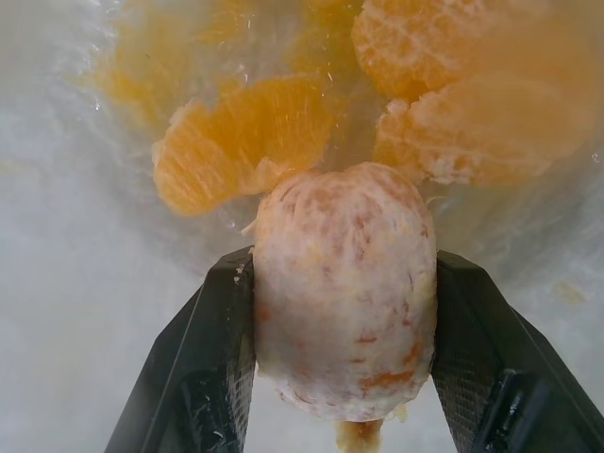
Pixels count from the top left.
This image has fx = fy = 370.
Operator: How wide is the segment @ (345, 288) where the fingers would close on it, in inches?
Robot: Just about 1.5 inches.
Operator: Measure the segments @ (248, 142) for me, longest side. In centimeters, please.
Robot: Looks like 4.2 centimeters.
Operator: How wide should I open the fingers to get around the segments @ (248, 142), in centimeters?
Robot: Close to 2.3 centimeters.
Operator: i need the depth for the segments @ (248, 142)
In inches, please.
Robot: 3.2 inches.
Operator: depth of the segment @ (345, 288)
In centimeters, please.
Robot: Depth: 6.8 centimeters.
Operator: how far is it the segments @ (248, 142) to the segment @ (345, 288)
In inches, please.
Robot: It comes to 1.5 inches.
